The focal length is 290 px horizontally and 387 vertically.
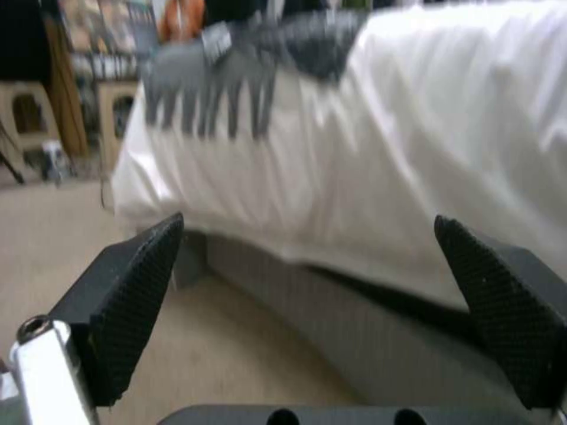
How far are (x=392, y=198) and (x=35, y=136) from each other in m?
2.280

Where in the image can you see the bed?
[414,147]

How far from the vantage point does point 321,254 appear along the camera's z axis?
43.6cm

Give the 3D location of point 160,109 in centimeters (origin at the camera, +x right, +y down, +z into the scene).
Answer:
(-29.2, -18.3, 68.1)

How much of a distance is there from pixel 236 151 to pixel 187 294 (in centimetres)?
48.7

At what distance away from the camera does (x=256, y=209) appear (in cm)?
52.8

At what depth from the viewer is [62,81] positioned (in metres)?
1.801

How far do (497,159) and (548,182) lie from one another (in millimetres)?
35

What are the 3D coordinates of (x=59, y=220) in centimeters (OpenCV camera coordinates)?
(-97.2, 2.6, 123.9)

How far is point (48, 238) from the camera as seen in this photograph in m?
1.107

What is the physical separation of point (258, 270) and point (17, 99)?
1.930 meters

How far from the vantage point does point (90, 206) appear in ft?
4.497

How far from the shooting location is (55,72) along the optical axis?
71.15 inches

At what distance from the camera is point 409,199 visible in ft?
1.001

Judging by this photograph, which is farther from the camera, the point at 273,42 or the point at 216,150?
the point at 216,150

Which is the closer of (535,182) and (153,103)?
(535,182)

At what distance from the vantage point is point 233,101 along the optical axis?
514mm

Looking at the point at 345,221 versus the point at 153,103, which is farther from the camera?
the point at 153,103
